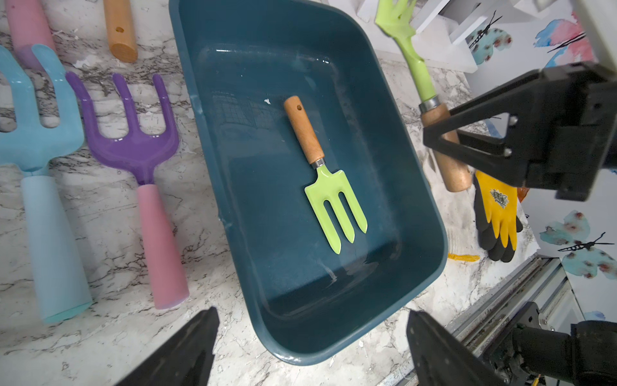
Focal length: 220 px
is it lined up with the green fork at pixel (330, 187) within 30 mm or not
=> Nope.
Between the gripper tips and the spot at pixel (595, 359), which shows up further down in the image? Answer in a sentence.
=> The spot at pixel (595, 359) is further down in the image.
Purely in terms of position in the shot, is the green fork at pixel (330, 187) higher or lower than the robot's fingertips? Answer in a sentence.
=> In the shot, the green fork at pixel (330, 187) appears higher than the robot's fingertips.
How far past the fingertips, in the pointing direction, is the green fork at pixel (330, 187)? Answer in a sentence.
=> For the fingertips to be even with the green fork at pixel (330, 187), the arm must advance 20.3 cm.
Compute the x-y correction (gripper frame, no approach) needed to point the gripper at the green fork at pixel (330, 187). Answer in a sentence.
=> To center the green fork at pixel (330, 187) on the tool axis, the gripper moves 2.6 cm right and 3.3 cm down.
